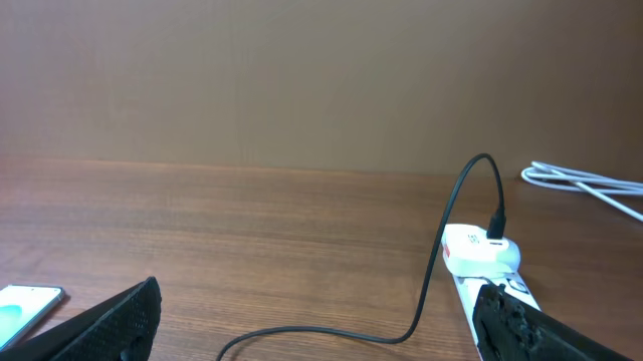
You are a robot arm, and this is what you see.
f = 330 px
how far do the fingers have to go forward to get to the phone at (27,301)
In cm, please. 17.1
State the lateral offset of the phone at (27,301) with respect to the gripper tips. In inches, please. 11.5 left
